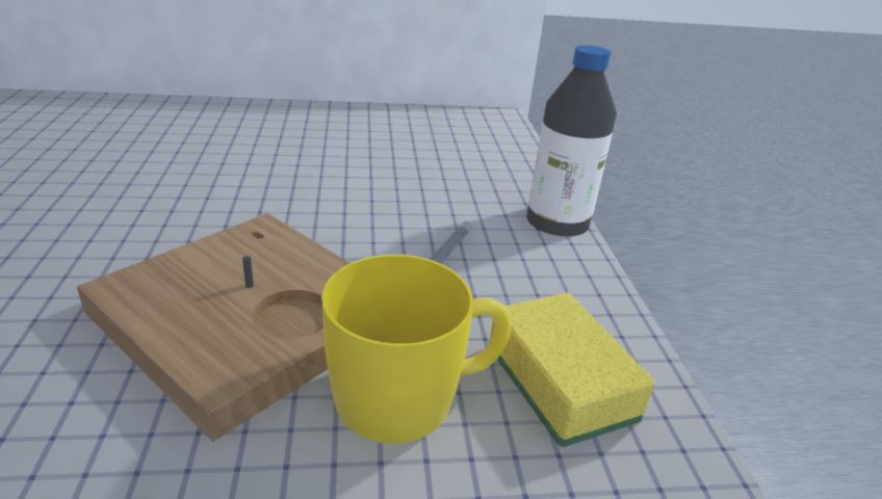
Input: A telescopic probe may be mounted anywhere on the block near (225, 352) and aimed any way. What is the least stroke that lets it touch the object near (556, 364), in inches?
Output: Approximately 2.6 inches.
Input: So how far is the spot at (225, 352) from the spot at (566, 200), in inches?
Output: Approximately 12.8 inches.
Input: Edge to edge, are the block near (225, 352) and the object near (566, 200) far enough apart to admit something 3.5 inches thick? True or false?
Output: True.
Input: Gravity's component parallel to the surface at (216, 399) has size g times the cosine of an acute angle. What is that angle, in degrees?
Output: Approximately 90 degrees.
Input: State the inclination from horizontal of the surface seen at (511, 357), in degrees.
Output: Approximately 89 degrees.
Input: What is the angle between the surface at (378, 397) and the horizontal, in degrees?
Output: Approximately 86 degrees.
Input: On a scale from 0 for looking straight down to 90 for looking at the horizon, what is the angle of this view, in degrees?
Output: Approximately 58 degrees.
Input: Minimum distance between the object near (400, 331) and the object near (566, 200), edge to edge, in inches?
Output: Approximately 8.2 inches.
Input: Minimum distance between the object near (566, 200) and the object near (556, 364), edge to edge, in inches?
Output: Approximately 5.5 inches.
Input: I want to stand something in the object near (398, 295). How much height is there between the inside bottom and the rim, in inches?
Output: Approximately 3.0 inches.
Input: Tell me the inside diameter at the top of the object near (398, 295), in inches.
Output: Approximately 3.2 inches.
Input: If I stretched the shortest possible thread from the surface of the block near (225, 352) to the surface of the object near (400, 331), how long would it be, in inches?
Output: Approximately 0.3 inches.
